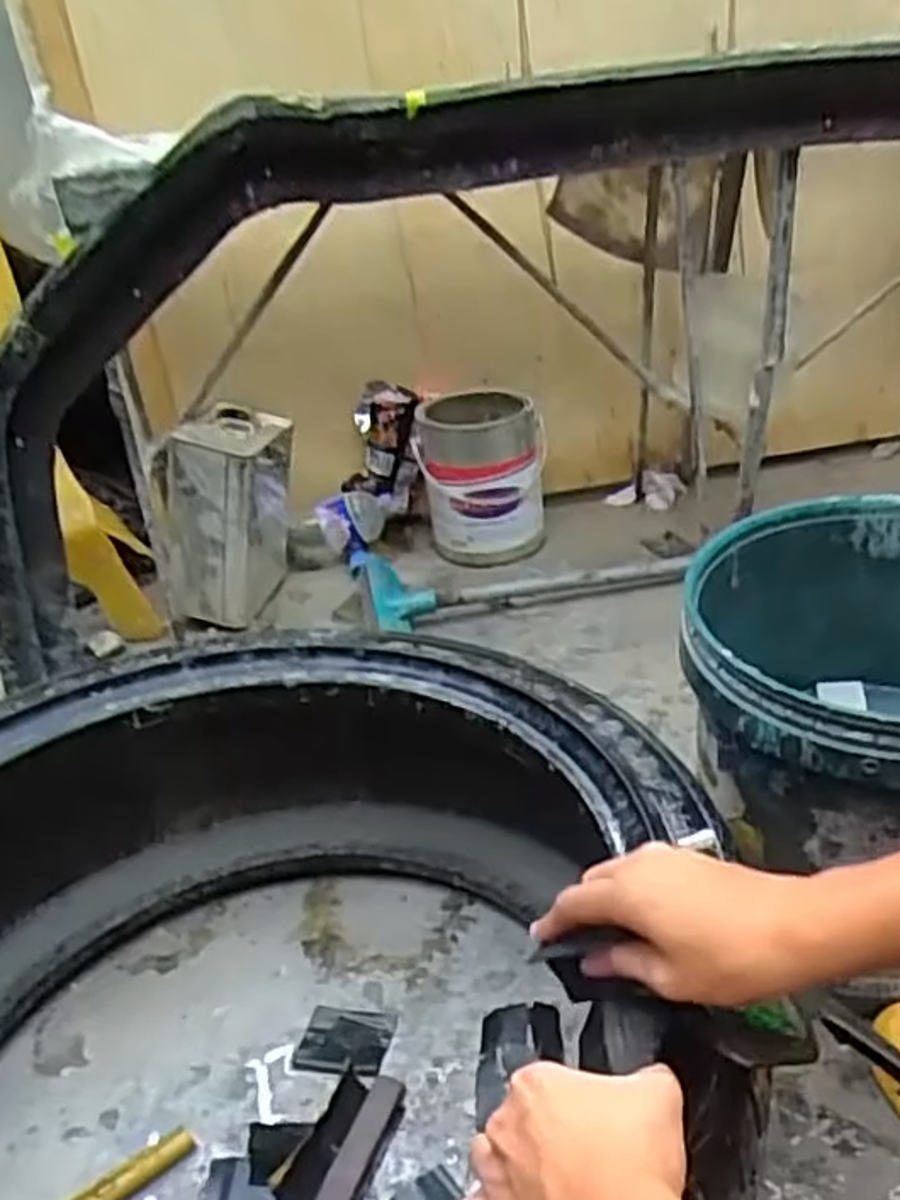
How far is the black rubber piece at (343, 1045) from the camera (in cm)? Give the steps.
Endpoints: (294, 1047), (390, 1047)
Physical size ≈ 7.9 cm
Size in the image = 390 − 294 = 96 px
Focal length ≈ 1000 px
Depth = focal length × physical size / size in the image = 1000 × 7.9 / 96 = 82.3 cm
